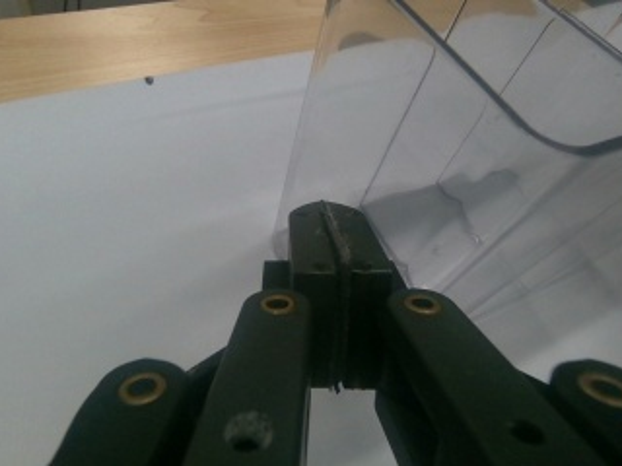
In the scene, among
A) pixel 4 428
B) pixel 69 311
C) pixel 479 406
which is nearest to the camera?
pixel 479 406

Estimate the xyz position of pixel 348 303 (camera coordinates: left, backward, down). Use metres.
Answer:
(-0.007, -0.079, 0.013)

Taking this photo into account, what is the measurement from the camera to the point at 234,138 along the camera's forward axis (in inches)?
7.47

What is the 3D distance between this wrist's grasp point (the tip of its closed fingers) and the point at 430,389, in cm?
6.0

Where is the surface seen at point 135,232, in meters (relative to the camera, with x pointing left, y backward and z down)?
(0.066, -0.153, 0.000)

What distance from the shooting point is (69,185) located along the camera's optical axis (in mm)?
158

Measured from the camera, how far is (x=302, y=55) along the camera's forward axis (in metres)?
0.23

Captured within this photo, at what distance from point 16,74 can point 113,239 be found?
137 millimetres

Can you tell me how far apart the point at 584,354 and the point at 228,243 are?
0.455ft

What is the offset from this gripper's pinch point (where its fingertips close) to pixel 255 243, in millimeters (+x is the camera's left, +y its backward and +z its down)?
(23, -49, 2)

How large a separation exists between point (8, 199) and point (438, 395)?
6.45 inches

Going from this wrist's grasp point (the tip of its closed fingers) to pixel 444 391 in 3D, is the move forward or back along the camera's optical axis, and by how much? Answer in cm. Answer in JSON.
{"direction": "back", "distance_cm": 5.8}

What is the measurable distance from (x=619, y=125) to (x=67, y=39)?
0.28 meters

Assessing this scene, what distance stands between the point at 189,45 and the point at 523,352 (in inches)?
9.46

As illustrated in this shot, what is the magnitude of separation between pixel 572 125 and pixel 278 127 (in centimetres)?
12.1

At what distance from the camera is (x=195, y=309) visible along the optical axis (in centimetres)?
14.1

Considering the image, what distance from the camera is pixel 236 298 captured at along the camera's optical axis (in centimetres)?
14.6

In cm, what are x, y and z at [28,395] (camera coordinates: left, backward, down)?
(8.2, -11.6, 4.7)

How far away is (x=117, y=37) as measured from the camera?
0.807 ft

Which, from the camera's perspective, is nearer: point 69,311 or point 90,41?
point 69,311

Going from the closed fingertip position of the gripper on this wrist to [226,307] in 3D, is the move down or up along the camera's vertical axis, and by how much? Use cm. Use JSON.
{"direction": "down", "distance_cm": 2.4}

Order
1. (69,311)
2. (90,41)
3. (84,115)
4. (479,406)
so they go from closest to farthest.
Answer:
(479,406), (69,311), (84,115), (90,41)

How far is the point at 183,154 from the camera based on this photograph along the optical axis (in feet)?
0.59

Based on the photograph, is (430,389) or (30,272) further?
(30,272)

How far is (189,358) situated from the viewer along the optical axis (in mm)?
131

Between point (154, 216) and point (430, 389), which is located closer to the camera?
point (430, 389)

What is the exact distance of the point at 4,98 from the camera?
202 millimetres
